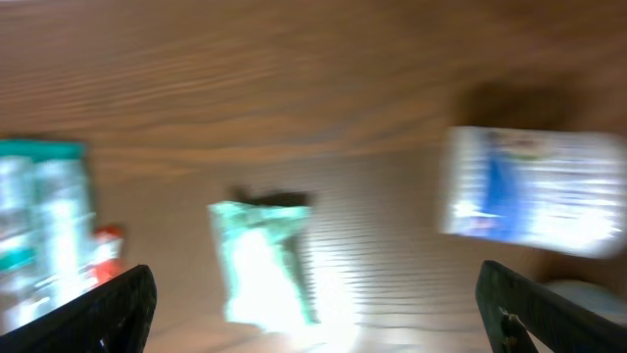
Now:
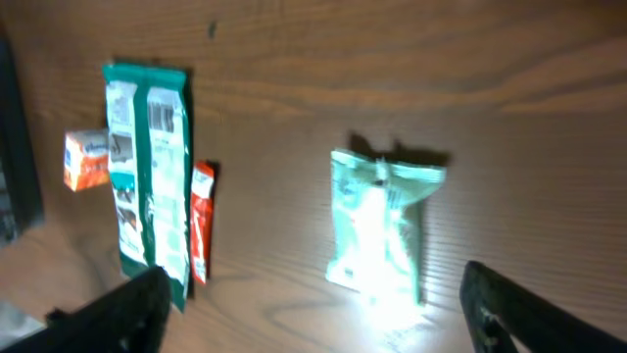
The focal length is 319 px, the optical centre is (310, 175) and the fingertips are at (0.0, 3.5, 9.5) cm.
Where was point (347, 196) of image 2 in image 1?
[225, 242]
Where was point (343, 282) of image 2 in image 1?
[240, 320]
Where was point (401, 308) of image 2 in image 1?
[298, 331]
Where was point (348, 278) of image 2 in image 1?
[244, 315]
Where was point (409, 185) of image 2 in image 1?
[277, 224]
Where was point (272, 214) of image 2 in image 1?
[177, 266]
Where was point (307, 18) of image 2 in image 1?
[184, 91]
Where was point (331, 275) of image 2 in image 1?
[228, 315]
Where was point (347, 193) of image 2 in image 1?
[225, 239]
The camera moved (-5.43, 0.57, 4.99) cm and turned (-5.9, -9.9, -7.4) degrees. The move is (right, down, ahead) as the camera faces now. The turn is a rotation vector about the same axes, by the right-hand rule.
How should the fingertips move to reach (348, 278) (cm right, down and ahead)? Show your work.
Same point in image 1: (244, 315)
Lens distortion: small
Without the rotation = (244, 315) rotated by (5.9, 9.9, 7.4) degrees = (287, 269)
Parallax in x = 287 - 348 = -61 px
Pixels from centre = 287 - 310 = -23 px
Depth = (focal length * move right - pixels from centre * move ahead) / parallax = (319 * (-5.43) - (-23) * 4.99) / (-61) = (-1732.17 - (-114.77)) / (-61) = -1617.4 / (-61) = 26.5 cm
Right of the camera = (x - centre x) * depth / focal length = (348 - 310) * 26.5 / 319 = 3.2 cm
Down from the camera = (y - centre y) * depth / focal length = (278 - 175) * 26.5 / 319 = 8.6 cm
From the fingertips = (right, down, depth) - fingertips = (3.2, 8.6, 26.5) - (0.0, 3.5, 9.5) = (3.2, 5.1, 17.0) cm
If I closed now, would that point be between the fingertips? no
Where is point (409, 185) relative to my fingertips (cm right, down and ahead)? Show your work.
Same point in image 1: (277, 224)
Lens distortion: small
Without the rotation = (277, 224) rotated by (5.9, 9.9, 7.4) degrees = (328, 190)
Parallax in x = 328 - 409 = -81 px
Pixels from centre = 328 - 310 = 18 px
Depth = (focal length * move right - pixels from centre * move ahead) / parallax = (319 * (-5.43) - 18 * 4.99) / (-81) = (-1732.17 - 89.82) / (-81) = -1821.99 / (-81) = 22.5 cm
Right of the camera = (x - centre x) * depth / focal length = (409 - 310) * 22.5 / 319 = 7.0 cm
Down from the camera = (y - centre y) * depth / focal length = (185 - 175) * 22.5 / 319 = 0.7 cm
From the fingertips = (right, down, depth) - fingertips = (7.0, 0.7, 22.5) - (0.0, 3.5, 9.5) = (7.0, -2.8, 13.0) cm
If I closed now, would that point be between the fingertips? no
